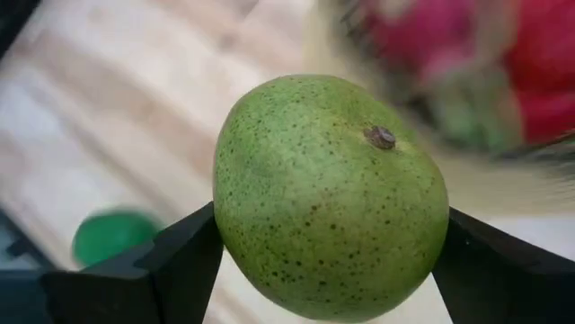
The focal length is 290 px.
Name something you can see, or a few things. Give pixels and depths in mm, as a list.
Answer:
- green pear (331, 198): 65 mm

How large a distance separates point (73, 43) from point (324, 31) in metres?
0.33

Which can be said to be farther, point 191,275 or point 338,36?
point 338,36

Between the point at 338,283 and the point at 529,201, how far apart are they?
0.26 m

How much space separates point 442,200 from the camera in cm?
7.6

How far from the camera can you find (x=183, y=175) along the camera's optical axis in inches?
12.44

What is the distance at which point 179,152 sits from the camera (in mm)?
321

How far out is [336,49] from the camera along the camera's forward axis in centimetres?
29.6

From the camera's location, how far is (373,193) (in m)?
0.07

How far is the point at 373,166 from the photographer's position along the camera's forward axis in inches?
2.69

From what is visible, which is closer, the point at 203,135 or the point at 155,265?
the point at 155,265

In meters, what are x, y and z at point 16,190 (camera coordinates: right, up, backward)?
(-0.346, -0.033, -0.363)

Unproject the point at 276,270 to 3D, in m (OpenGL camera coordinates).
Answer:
(-0.003, -0.026, -0.072)

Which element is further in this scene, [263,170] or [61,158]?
[61,158]

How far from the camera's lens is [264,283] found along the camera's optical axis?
7.6cm

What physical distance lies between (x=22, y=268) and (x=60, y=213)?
0.08 meters

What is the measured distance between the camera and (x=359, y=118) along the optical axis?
77 mm

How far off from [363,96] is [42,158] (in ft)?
1.42
